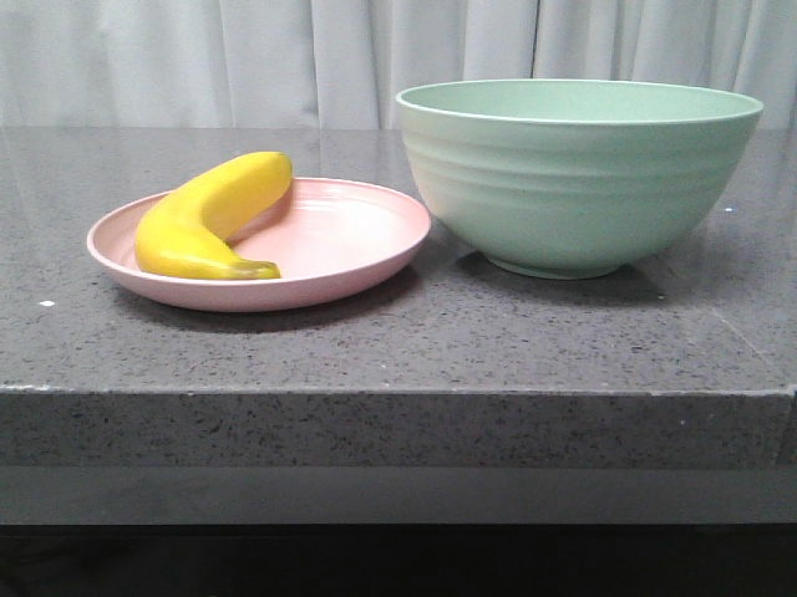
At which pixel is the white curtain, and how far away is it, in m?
(64, 62), 0.805 m
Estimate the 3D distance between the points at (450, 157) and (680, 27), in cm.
64.5
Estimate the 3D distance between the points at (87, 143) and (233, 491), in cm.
72.2
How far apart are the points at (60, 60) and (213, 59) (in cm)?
20.0
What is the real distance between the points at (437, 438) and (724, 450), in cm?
12.2
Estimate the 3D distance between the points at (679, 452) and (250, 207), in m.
0.282
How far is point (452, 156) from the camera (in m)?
0.304
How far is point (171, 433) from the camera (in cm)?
25.9
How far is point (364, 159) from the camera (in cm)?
85.0
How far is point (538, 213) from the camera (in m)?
0.293
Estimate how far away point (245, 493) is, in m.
0.297
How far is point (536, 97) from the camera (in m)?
0.445
